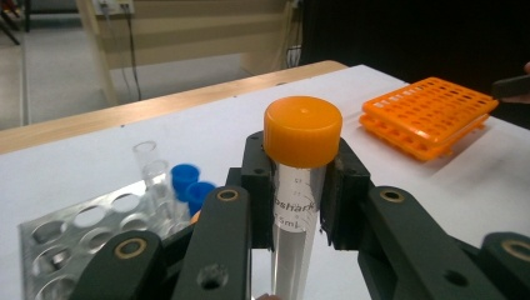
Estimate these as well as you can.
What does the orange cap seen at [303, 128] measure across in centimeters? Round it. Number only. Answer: 2
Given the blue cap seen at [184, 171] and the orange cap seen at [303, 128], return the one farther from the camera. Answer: blue cap
